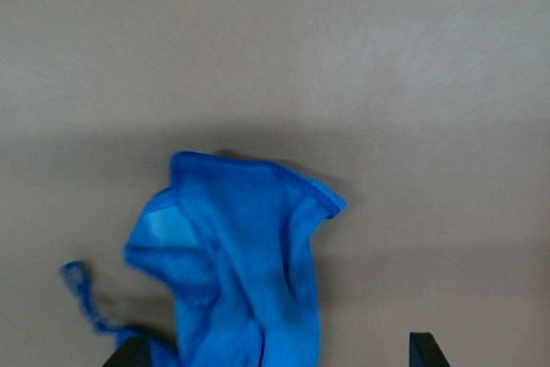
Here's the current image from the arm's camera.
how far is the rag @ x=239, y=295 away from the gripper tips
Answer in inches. Around 4.1 inches
